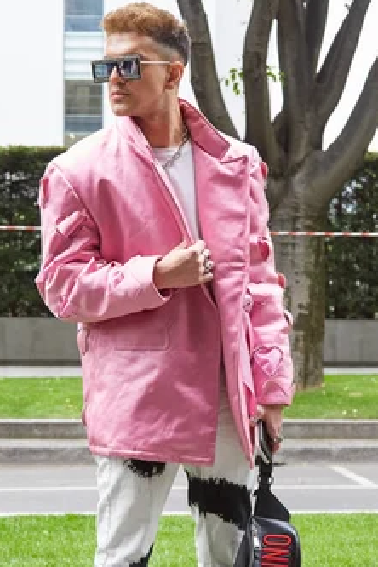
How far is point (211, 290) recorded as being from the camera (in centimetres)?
339

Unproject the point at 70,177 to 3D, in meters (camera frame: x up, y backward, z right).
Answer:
(0.26, -3.34, -0.30)

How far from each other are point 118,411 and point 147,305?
0.30m

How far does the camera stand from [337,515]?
786 centimetres

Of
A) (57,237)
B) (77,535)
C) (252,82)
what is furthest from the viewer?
(252,82)

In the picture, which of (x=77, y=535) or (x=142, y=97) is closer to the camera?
(x=142, y=97)

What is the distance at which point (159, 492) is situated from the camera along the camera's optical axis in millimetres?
3347

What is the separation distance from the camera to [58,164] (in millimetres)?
3371

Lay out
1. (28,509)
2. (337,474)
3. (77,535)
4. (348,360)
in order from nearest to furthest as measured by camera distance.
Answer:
1. (77,535)
2. (28,509)
3. (337,474)
4. (348,360)

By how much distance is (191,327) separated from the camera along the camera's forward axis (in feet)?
11.0

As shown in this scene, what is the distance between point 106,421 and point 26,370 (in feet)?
48.3

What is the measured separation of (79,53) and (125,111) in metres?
40.3

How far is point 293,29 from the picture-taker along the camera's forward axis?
1417 cm

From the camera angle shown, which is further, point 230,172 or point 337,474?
point 337,474

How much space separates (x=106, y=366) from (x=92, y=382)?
63 mm

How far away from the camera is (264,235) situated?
3.60 meters

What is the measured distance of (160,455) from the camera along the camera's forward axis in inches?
130

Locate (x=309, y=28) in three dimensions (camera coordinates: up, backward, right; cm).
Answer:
(276, -1464, 130)

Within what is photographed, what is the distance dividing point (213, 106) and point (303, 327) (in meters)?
2.53

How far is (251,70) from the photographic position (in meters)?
13.1

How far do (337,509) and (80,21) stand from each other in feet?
119

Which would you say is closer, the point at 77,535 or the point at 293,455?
the point at 77,535

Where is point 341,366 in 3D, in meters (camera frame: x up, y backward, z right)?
(-1.21, -19.30, 2.21)
